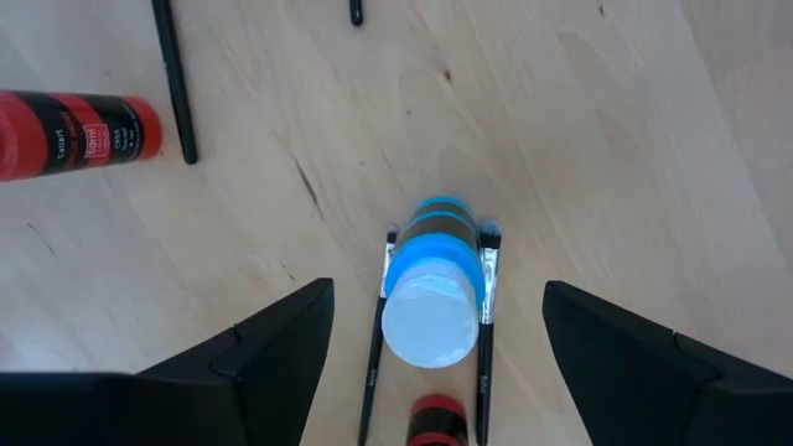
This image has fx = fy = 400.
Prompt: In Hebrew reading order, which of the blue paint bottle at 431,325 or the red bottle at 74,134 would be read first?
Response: the blue paint bottle

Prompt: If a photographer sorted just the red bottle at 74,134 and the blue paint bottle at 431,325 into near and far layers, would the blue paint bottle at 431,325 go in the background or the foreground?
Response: the foreground

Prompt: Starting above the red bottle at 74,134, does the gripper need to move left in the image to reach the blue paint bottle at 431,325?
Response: no

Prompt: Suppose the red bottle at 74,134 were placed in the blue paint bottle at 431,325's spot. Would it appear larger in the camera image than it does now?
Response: yes

